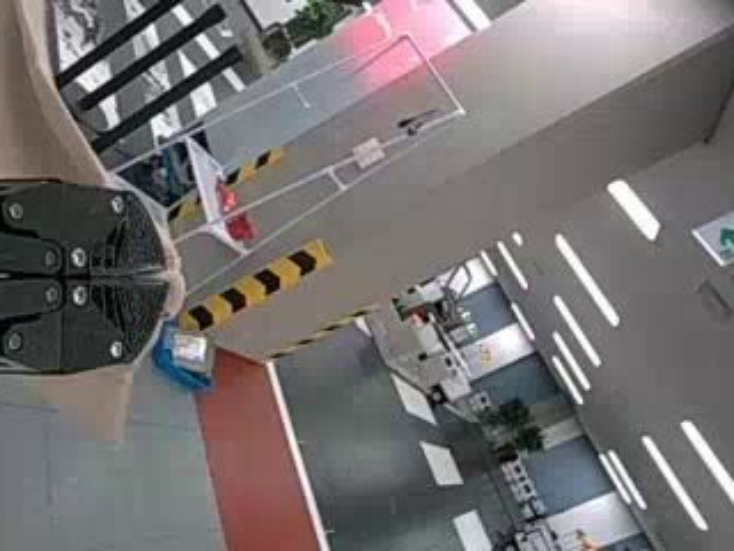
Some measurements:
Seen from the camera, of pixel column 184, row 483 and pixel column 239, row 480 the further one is pixel column 239, row 480.
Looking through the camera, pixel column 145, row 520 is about 5.2 feet away.
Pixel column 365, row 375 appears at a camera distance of 17.6 feet.
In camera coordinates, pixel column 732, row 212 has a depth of 8.6 feet.
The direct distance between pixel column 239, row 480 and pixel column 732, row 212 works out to 9.0 feet.
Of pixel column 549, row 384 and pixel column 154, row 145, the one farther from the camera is pixel column 549, row 384.
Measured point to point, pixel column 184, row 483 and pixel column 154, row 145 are 6.8 feet apart.
